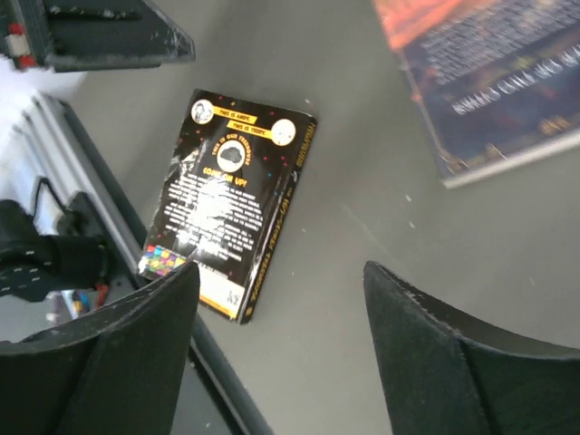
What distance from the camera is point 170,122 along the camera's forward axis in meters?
0.41

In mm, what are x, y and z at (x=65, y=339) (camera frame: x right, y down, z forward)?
(-45, 24, 70)

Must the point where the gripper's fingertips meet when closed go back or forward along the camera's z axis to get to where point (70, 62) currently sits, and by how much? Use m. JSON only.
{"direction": "forward", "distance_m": 0.026}

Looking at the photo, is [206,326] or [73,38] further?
[206,326]

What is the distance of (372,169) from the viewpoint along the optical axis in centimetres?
29.4

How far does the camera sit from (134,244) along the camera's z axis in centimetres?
41.7

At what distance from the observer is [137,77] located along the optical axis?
444 millimetres

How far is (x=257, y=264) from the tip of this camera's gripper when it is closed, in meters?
0.17

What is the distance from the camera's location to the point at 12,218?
1.100ft

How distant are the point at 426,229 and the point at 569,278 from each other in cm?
9.3

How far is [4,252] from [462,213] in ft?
1.25

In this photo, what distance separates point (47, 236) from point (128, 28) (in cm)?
28.1

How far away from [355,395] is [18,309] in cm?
50.3

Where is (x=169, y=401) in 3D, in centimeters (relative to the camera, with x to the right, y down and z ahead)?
(-3.8, 5.7, 11.2)

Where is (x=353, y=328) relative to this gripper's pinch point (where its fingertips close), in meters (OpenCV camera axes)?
(0.056, 0.068, 0.140)

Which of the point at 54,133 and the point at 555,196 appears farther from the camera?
the point at 54,133

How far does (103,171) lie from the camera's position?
457 mm

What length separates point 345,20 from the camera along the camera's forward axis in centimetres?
31.8

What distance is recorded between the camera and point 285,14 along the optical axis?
1.142 feet

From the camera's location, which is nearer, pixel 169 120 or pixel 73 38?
pixel 73 38

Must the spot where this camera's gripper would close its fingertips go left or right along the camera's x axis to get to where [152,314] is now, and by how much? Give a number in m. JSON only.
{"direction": "left", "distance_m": 0.034}

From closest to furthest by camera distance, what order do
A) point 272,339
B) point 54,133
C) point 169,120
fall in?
point 272,339
point 169,120
point 54,133

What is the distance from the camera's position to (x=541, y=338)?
23.1 cm

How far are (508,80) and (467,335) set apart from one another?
0.741 feet

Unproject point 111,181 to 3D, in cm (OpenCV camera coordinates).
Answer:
(-22.6, -4.9, 44.8)

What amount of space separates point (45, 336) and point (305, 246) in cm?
25.1

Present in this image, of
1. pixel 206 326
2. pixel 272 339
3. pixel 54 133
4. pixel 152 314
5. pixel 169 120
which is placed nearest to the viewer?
pixel 152 314
